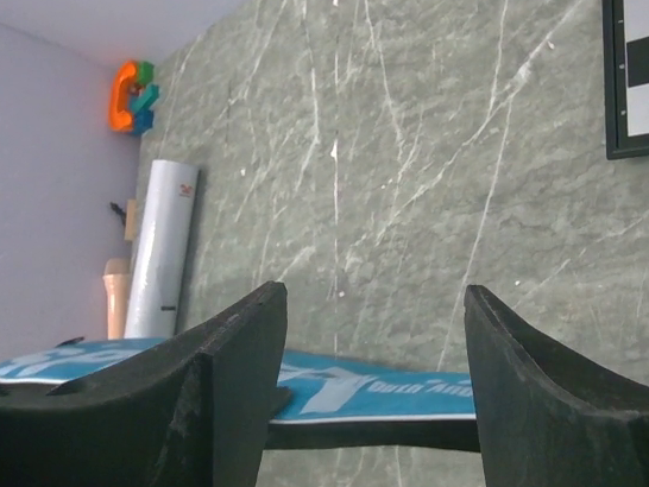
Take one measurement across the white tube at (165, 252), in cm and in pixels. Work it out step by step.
Actual size ≈ 6.4 cm
Edge pixels: (138, 248), (185, 255)
Size in pixels = √((185 − 138)² + (255 − 248)²) = 48 px
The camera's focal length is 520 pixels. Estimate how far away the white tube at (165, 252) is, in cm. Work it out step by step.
Distance = focal length × actual size ÷ size in pixels = 520 × 6.4 ÷ 48 = 69.3 cm
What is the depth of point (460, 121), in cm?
48.4
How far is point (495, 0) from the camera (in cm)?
47.9
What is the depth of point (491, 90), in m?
0.466
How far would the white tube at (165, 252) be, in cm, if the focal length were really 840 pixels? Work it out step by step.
Distance = focal length × actual size ÷ size in pixels = 840 × 6.4 ÷ 48 = 112.0 cm
